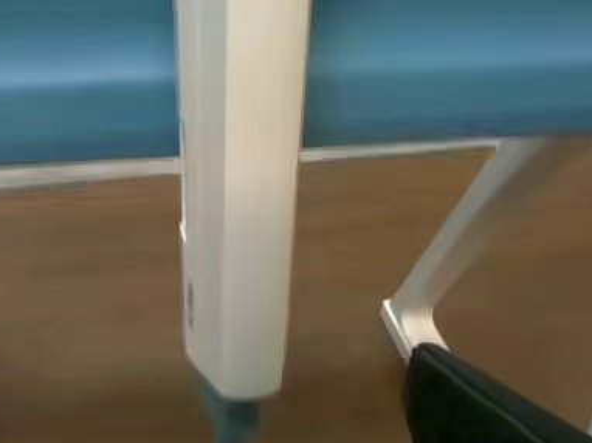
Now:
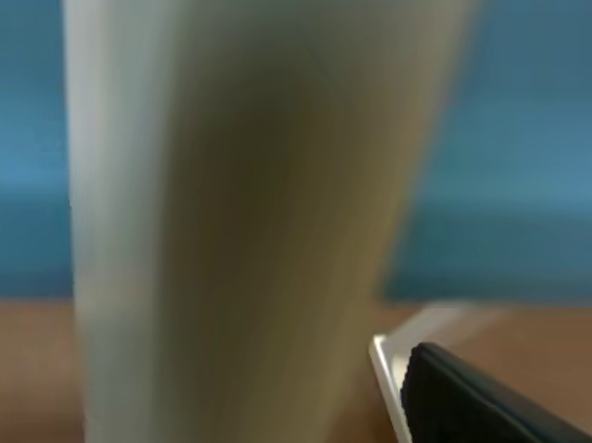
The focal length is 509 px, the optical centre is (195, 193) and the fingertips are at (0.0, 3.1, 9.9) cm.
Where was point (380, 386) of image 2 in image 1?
[395, 343]
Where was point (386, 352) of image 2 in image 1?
[395, 310]
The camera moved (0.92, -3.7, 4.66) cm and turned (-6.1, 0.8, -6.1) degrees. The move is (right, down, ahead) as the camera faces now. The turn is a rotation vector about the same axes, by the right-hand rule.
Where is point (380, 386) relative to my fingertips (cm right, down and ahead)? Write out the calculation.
Match in image 1: (395, 343)
Lens distortion: small
Corrected for the turn = (395, 343) rotated by (6.1, -0.8, 6.1) degrees = (368, 304)
Parallax in y = 304 − 386 = -82 px
Pixels from centre = 304 − 193 = 111 px
Depth = (focal length × move down − pixels from centre × move ahead) ÷ parallax = (509 × (-3.7) − 111 × 4.66) ÷ (-82) = (-1883.3 − 517.26) ÷ (-82) = -2400.56 ÷ (-82) = 29.3 cm
Right of the camera = (x − centre x) × depth ÷ focal length = (380 − 195) × 29.3 ÷ 509 = 10.6 cm
Down from the camera = (y − centre y) × depth ÷ focal length = (386 − 193) × 29.3 ÷ 509 = 11.1 cm
From the fingertips = (right, down, depth) − fingertips = (10.6, 11.1, 29.3) − (0.0, 3.1, 9.9) = (10.6, 8.0, 19.4) cm
Between the fingers? no
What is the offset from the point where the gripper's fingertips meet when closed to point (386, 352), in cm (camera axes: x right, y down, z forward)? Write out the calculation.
Match in image 1: (395, 310)
Lens distortion: small
Corrected for the turn = (395, 310) rotated by (6.1, -0.8, 6.1) degrees = (373, 273)
Parallax in y = 273 − 352 = -79 px
Pixels from centre = 273 − 193 = 80 px
Depth = (focal length × move down − pixels from centre × move ahead) ÷ parallax = (509 × (-3.7) − 80 × 4.66) ÷ (-79) = (-1883.3 − 372.8) ÷ (-79) = -2256.1 ÷ (-79) = 28.6 cm
Right of the camera = (x − centre x) × depth ÷ focal length = (386 − 195) × 28.6 ÷ 509 = 10.7 cm
Down from the camera = (y − centre y) × depth ÷ focal length = (352 − 193) × 28.6 ÷ 509 = 8.9 cm
From the fingertips = (right, down, depth) − fingertips = (10.7, 8.9, 28.6) − (0.0, 3.1, 9.9) = (10.7, 5.8, 18.7) cm
Between the fingers? no
